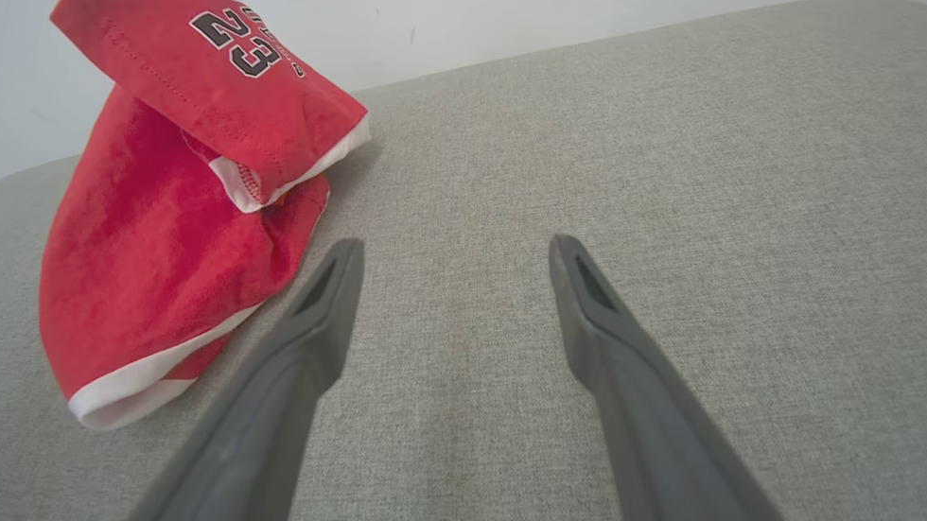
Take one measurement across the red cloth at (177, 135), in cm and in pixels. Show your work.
Real span ≈ 19.3 cm
Edges: (53, 370), (245, 7)
Span in pixels = √((245 − 53)² + (370 − 7)²) = 411 px
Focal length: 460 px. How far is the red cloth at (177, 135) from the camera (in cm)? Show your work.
Depth = focal length × real span / span in pixels = 460 × 19.3 / 411 = 21.6 cm
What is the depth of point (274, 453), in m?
0.065
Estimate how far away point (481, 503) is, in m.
0.151
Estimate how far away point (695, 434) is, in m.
0.064
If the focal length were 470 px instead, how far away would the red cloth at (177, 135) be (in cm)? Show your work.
Depth = focal length × real span / span in pixels = 470 × 19.3 / 411 = 22.1 cm
